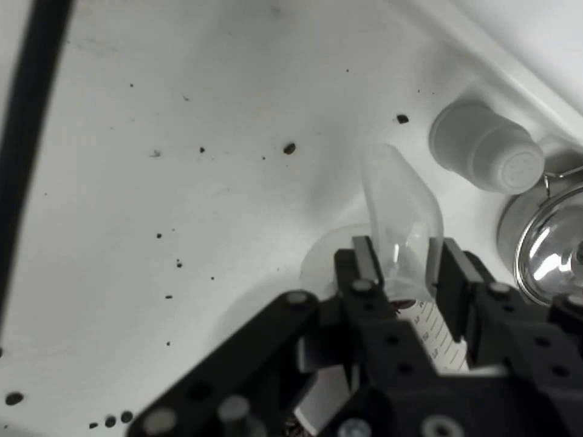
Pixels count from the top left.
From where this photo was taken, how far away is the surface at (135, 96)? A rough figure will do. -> Approximately 27 centimeters.
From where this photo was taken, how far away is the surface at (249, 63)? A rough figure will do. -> Approximately 26 centimeters.
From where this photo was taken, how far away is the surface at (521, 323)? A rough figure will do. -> Approximately 10 centimeters.
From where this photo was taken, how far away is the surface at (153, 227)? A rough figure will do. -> Approximately 30 centimeters.
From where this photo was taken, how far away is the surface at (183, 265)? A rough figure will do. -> Approximately 32 centimeters.
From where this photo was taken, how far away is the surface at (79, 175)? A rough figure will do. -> Approximately 29 centimeters.
